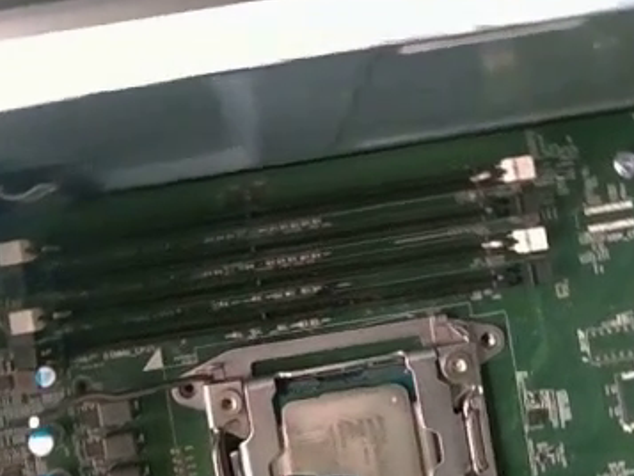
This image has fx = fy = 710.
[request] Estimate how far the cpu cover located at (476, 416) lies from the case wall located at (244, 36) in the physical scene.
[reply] 0.170 meters.
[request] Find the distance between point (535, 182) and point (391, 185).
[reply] 0.045 meters.
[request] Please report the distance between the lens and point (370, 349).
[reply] 0.217 meters.
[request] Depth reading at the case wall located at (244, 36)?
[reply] 0.069 meters.
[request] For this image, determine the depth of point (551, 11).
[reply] 0.072 meters.
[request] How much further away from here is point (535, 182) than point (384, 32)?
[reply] 0.152 meters.
